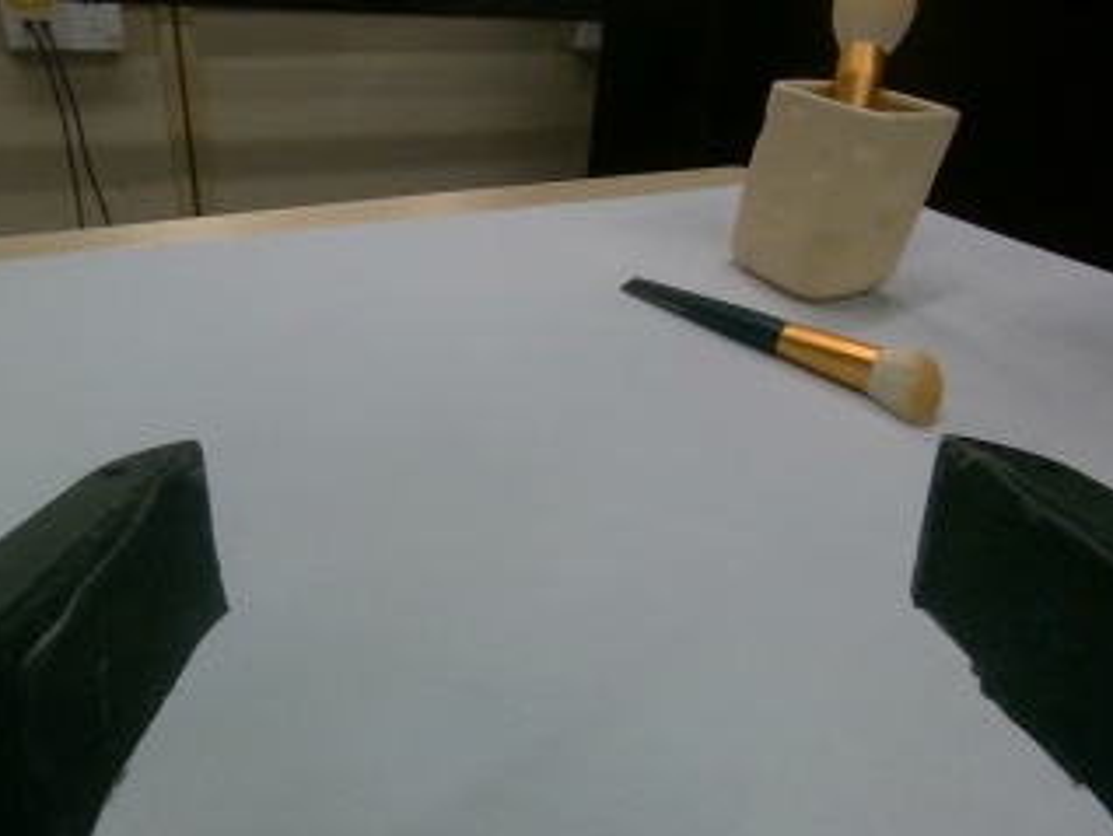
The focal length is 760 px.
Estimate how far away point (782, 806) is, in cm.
18.3
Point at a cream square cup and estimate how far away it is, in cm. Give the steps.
Position in the image: (841, 166)
Endpoints: (806, 299), (862, 111)
Span in pixels = √((862 - 806)² + (299 - 111)²) = 196 px
Real span ≈ 10.2 cm
Distance = focal length × real span / span in pixels = 760 × 10.2 / 196 = 39.6 cm
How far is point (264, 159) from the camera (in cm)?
148.4
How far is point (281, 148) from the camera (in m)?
1.49
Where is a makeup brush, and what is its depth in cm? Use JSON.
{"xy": [894, 376], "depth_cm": 34.1}
